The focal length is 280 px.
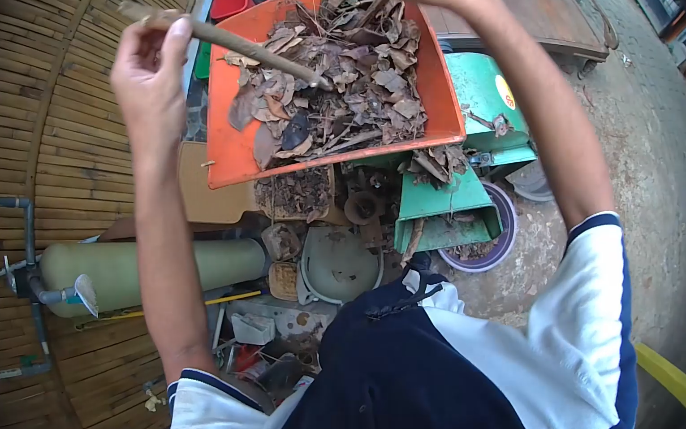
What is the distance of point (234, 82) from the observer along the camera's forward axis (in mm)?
421

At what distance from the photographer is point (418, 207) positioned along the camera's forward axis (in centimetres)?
55.8

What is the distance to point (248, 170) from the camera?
0.43m

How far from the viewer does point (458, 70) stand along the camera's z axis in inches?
20.52

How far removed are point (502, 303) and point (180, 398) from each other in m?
1.60

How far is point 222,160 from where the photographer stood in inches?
15.86

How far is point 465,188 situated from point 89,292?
2.965 feet

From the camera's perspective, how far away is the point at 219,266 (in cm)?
112.7

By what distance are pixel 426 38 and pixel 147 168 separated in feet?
1.25

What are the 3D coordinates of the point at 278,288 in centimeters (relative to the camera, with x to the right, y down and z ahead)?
(-40.1, 46.6, 165.7)

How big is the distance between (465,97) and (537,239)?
1.21 metres

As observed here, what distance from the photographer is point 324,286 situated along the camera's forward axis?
1525 mm

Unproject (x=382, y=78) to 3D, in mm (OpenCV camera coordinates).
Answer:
(62, -202, 374)

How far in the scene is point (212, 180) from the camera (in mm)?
391

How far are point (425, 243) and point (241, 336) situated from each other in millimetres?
1179

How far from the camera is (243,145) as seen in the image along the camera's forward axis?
43.2 cm

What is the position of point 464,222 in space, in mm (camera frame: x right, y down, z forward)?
(316, 21, 666)

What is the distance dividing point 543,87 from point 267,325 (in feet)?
5.10
